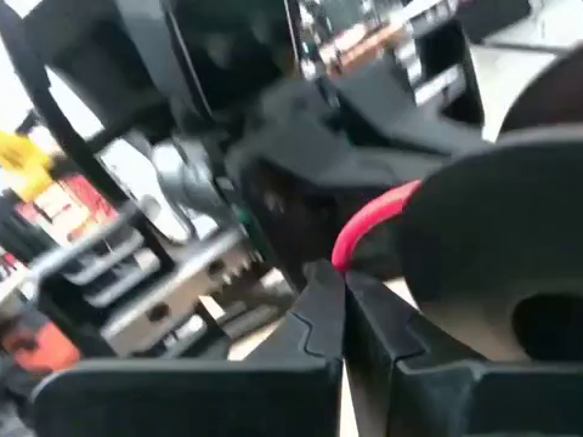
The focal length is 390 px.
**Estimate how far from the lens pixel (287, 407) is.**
I'd estimate 0.034 m.

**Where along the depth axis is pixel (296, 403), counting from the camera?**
Estimated at 0.034 m.

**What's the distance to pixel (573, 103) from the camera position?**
Roughly 0.065 m.

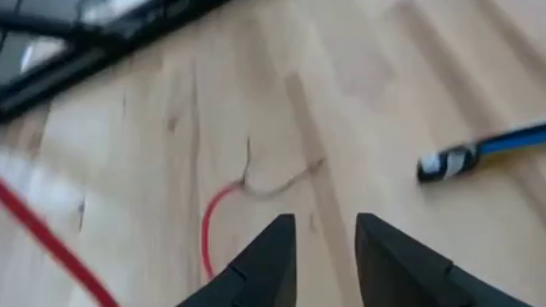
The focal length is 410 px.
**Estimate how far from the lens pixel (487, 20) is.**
I'd estimate 0.299 m.

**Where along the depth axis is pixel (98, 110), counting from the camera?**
Estimated at 0.473 m.

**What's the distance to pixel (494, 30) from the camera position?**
Roughly 0.292 m.

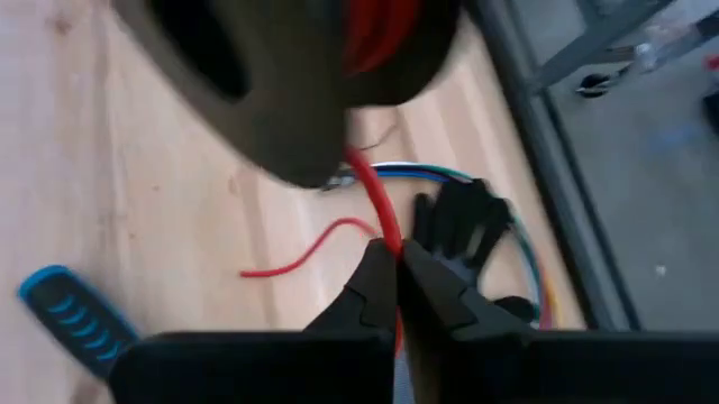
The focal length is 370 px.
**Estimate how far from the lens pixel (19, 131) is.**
I'd estimate 0.269 m.

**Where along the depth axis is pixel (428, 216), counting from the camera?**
Estimated at 0.342 m.

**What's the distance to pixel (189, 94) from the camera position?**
Roughly 0.083 m.

